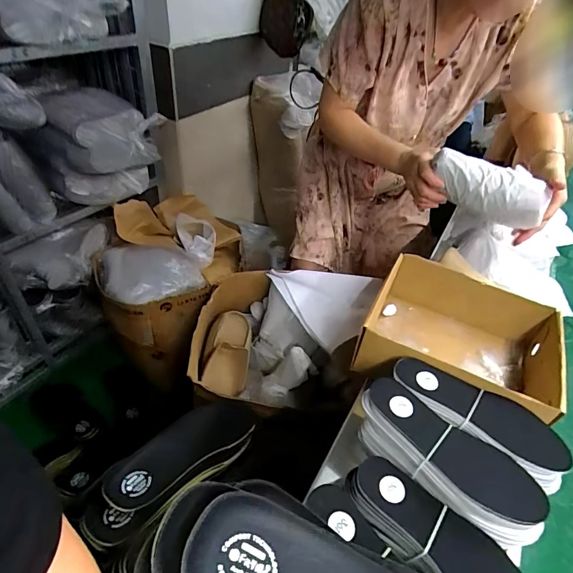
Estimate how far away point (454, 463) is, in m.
0.431
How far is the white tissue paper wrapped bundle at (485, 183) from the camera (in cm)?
68.9
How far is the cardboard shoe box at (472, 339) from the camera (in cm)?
62.5
